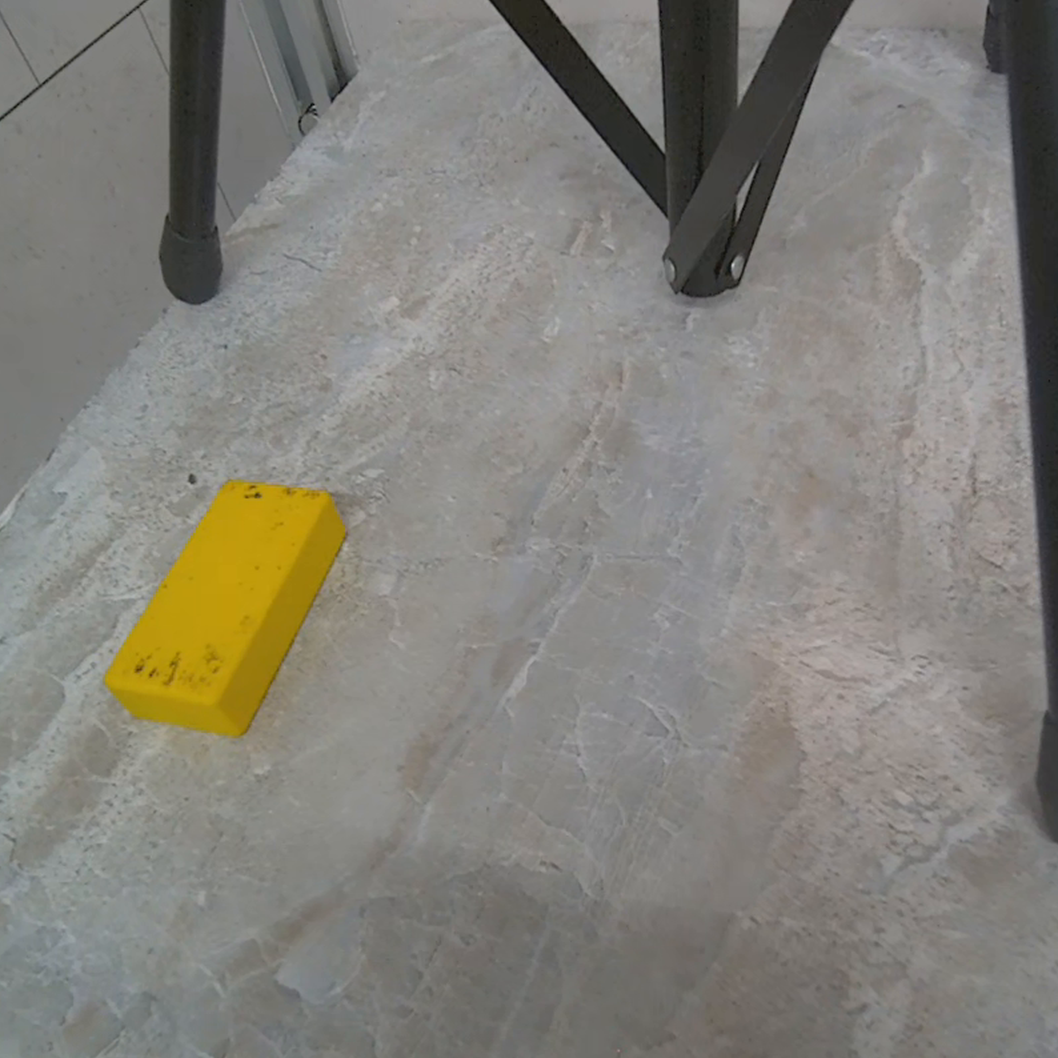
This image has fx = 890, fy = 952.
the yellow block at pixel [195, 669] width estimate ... 3 centimeters
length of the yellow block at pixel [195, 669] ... 6 centimeters
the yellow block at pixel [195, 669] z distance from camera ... 20 centimeters
